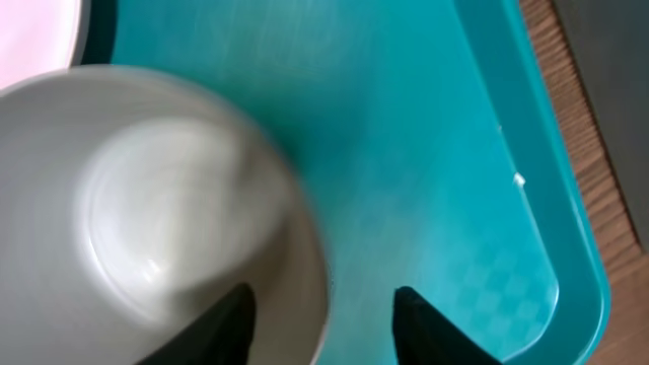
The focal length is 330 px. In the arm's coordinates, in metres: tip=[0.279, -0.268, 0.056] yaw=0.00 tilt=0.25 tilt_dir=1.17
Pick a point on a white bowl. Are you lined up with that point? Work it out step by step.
White bowl: pixel (154, 214)
Spot straight below the gripper: (311, 230)
Gap right in the image ~ -0.066 m
Gap up in the image ~ 0.010 m
Image right, in the arm's axes = (cos(yaw), sin(yaw)) = (cos(0.00), sin(0.00)) = (1.000, 0.000)
Image up, in the arm's axes = (-sin(yaw), cos(yaw)) = (0.000, 1.000)
Move = gap right * image right + gap up * image up = -0.066 * (1.000, 0.000) + 0.010 * (0.000, 1.000) = (-0.066, 0.010) m
Target = tip + move = (0.279, -0.268) + (-0.066, 0.010) = (0.213, -0.258) m
Distance to move = sqrt((-0.066)**2 + 0.010**2) = 0.067 m
Lined up (within 0.02 m)? 0.067 >= 0.02, so no
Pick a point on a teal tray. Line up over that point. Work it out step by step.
Teal tray: pixel (388, 86)
Spot straight below the gripper: (311, 230)
Gap right in the image ~ 0.034 m
Gap up in the image ~ 0.063 m
Image right, in the arm's axes = (cos(yaw), sin(yaw)) = (cos(0.00), sin(0.00)) = (1.000, 0.000)
Image up, in the arm's axes = (-sin(yaw), cos(yaw)) = (0.000, 1.000)
Move = gap right * image right + gap up * image up = 0.034 * (1.000, 0.000) + 0.063 * (0.000, 1.000) = (0.034, 0.063) m
Target = tip + move = (0.279, -0.268) + (0.034, 0.063) = (0.313, -0.205) m
Distance to move = sqrt(0.034**2 + 0.063**2) = 0.072 m
Lined up to begin with (within 0.02 m)? 0.072 >= 0.02, so no
